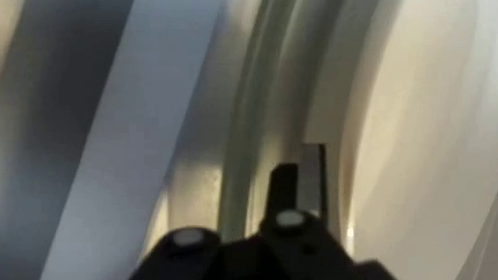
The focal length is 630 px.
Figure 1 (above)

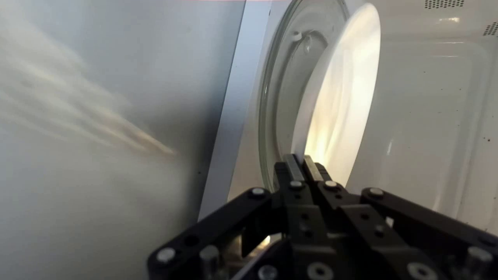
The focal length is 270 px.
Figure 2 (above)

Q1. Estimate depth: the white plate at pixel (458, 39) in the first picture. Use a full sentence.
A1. The camera sees the white plate at pixel (458, 39) in the first picture at a depth of 0.238 metres.

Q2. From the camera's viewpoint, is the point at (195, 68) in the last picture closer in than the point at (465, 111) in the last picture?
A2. yes

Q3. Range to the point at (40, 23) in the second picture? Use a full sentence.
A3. The point at (40, 23) in the second picture appears at a camera distance of 0.136 metres.

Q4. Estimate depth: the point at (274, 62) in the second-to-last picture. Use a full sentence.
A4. The z-distance from the camera to the point at (274, 62) in the second-to-last picture is 0.157 metres.

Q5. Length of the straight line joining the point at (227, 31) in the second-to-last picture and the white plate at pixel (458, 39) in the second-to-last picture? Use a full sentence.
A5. The Euclidean distance from the point at (227, 31) in the second-to-last picture to the white plate at pixel (458, 39) in the second-to-last picture measures 0.128 metres.

